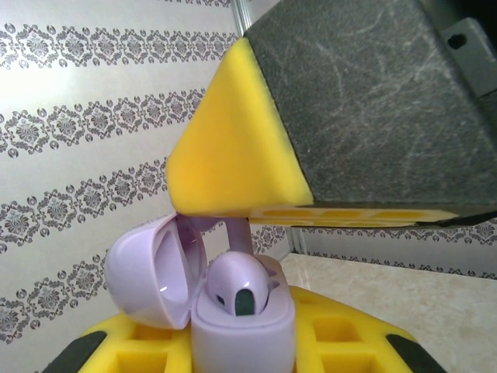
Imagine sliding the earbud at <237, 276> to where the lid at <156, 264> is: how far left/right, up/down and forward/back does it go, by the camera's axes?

left 1.6 centimeters / up 0.2 centimeters / forward 0.1 centimeters

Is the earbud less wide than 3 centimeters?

yep

